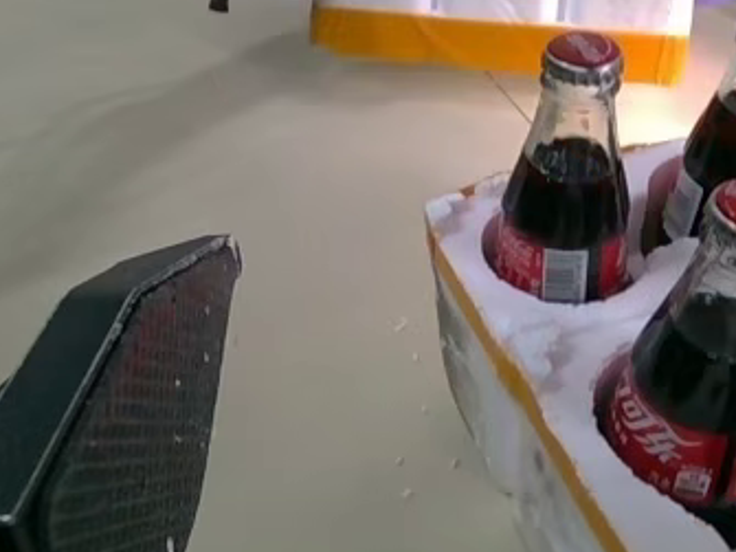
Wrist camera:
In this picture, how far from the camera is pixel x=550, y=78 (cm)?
28.6 cm
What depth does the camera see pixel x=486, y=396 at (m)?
0.329 m
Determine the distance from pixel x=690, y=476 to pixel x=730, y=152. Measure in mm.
140 mm
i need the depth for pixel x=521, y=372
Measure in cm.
28.4 cm
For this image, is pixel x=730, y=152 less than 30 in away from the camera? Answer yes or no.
yes
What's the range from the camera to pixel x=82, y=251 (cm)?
49.4 cm
